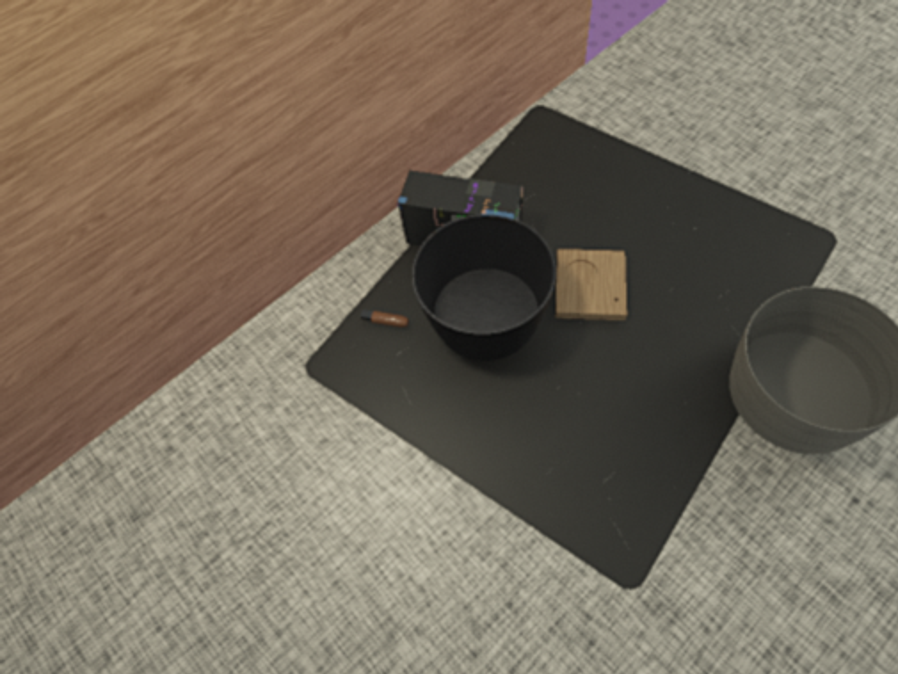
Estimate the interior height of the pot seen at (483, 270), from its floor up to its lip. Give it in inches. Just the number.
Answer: 2.9
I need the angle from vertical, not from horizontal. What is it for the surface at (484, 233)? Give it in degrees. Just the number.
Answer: 8
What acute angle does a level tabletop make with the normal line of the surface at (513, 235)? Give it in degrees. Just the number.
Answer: 7
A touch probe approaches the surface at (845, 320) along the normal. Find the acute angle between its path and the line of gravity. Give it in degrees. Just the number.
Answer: 85
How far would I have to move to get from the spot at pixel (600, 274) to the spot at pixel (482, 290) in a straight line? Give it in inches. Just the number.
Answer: 4.7
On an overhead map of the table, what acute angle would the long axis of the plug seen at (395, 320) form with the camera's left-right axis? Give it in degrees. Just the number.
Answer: 14
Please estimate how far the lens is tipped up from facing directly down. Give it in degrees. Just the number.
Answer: 29
